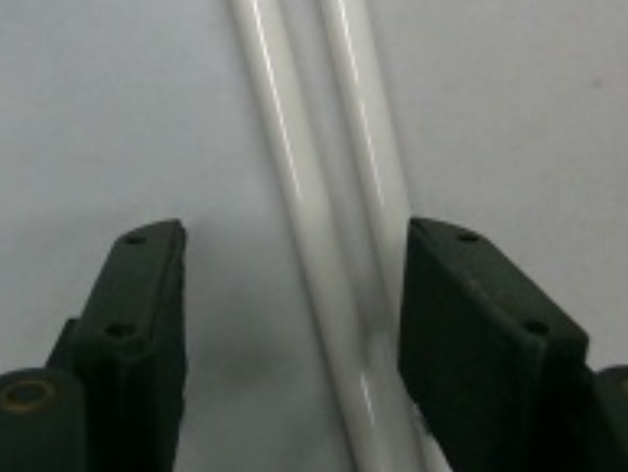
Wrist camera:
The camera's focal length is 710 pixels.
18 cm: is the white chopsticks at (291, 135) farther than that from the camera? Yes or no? no
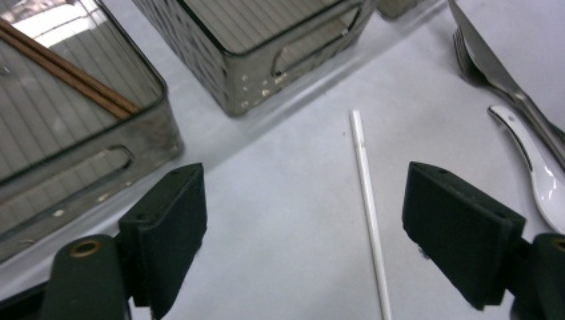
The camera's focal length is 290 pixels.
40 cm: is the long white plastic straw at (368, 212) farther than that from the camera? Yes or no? no
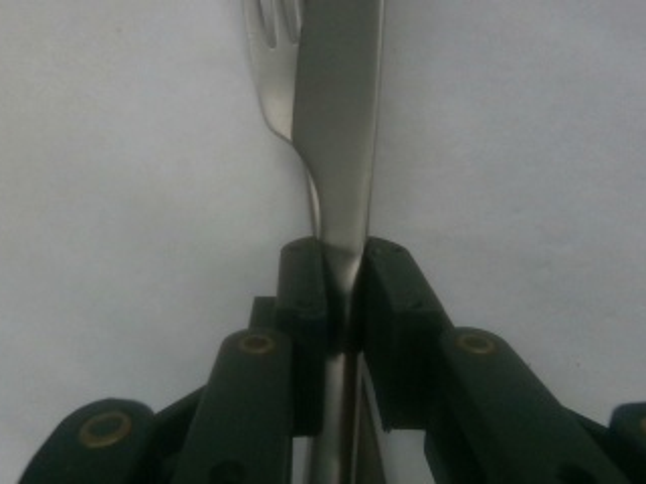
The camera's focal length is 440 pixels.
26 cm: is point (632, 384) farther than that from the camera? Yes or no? no
